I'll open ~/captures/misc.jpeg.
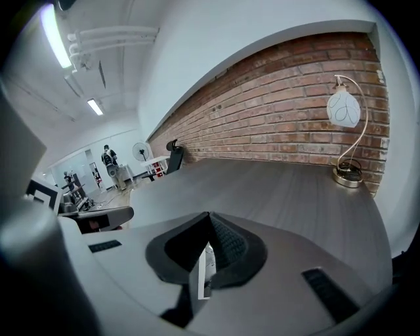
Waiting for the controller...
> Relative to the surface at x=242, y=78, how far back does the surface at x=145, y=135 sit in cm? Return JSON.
{"answer_cm": 259.7}
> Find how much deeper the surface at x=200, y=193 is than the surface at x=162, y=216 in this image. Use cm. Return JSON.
{"answer_cm": 10.4}
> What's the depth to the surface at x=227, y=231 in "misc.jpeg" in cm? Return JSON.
{"answer_cm": 7.6}
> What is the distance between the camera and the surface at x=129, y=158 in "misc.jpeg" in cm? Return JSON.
{"answer_cm": 362.8}
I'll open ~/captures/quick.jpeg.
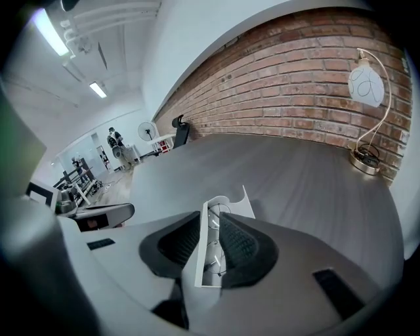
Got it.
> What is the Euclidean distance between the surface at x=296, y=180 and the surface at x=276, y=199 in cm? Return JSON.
{"answer_cm": 9.8}
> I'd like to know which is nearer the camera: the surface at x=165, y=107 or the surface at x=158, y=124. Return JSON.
{"answer": "surface at x=165, y=107"}
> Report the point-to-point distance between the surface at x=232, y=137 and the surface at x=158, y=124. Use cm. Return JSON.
{"answer_cm": 367.0}
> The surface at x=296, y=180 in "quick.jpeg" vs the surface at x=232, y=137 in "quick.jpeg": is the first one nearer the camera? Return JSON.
{"answer": true}
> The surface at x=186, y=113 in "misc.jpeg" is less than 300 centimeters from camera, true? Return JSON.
{"answer": true}
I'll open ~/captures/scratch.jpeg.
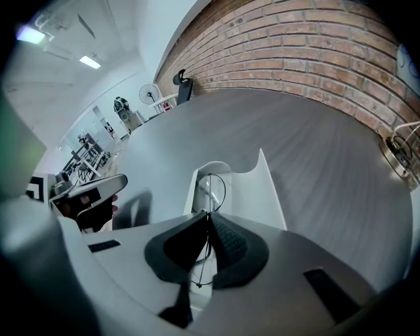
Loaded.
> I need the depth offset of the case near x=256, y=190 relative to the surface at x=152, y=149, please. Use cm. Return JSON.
{"answer_cm": -15.7}
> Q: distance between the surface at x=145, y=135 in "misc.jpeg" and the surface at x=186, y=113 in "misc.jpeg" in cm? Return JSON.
{"answer_cm": 290.2}
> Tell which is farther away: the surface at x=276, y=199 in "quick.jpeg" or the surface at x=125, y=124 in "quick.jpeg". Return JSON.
{"answer": "surface at x=125, y=124 in \"quick.jpeg\""}
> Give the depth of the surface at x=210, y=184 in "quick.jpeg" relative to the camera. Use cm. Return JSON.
{"answer_cm": 29.9}
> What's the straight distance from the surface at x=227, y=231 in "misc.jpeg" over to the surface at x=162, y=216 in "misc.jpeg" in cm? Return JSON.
{"answer_cm": 35.7}
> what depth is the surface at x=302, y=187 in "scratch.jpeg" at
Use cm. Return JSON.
{"answer_cm": 11.1}
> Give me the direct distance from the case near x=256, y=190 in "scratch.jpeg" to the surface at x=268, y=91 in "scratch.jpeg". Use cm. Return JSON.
{"answer_cm": 62.2}
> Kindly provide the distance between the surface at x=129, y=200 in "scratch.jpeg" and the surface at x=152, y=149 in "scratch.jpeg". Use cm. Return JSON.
{"answer_cm": 16.9}
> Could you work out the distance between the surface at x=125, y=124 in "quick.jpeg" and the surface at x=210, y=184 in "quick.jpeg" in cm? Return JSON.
{"answer_cm": 513.9}
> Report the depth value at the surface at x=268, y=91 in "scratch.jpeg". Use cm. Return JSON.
{"answer_cm": 43.9}
